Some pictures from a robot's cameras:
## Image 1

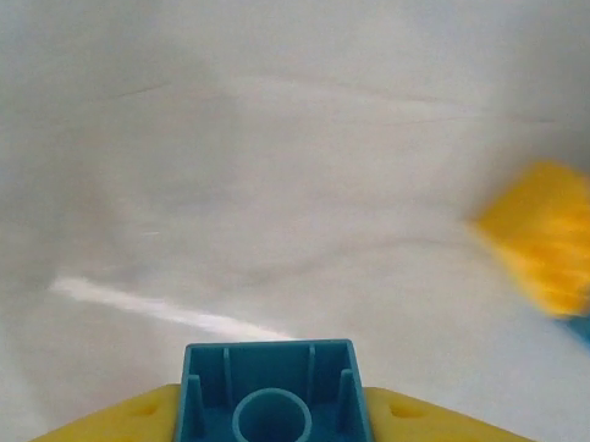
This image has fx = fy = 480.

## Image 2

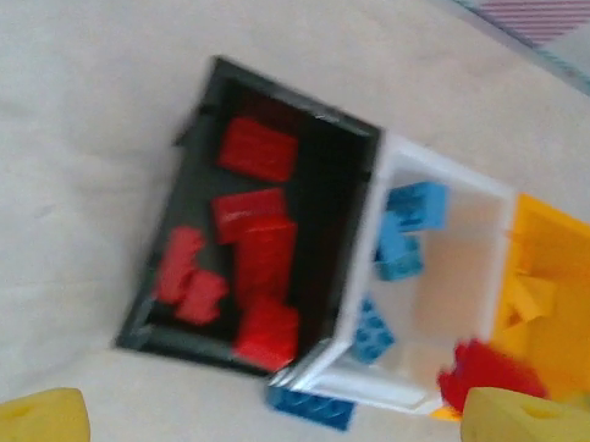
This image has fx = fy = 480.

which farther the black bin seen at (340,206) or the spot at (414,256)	spot at (414,256)
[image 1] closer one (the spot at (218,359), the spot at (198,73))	spot at (218,359)
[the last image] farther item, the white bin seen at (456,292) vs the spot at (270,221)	white bin seen at (456,292)
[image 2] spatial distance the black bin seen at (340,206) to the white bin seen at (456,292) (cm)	12.3
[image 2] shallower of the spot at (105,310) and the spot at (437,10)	spot at (105,310)
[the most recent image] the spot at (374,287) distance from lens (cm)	39.4
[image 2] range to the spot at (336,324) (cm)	29.2
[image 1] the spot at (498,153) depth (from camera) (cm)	15.4
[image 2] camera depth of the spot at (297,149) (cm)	35.2
